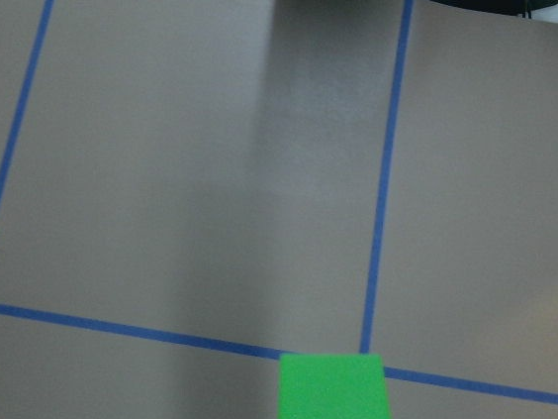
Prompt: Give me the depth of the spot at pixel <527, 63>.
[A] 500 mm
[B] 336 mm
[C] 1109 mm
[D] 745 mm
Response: [A]

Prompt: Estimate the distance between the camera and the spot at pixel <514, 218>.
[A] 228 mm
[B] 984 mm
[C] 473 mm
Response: [C]

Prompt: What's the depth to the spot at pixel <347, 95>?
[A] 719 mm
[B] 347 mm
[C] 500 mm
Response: [C]

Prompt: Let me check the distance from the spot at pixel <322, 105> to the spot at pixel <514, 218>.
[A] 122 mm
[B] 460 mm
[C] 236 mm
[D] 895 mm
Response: [C]

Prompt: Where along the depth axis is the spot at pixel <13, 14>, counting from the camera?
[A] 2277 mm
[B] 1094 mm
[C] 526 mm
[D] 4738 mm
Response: [C]

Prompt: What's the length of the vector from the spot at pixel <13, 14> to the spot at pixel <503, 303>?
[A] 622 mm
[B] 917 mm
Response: [A]

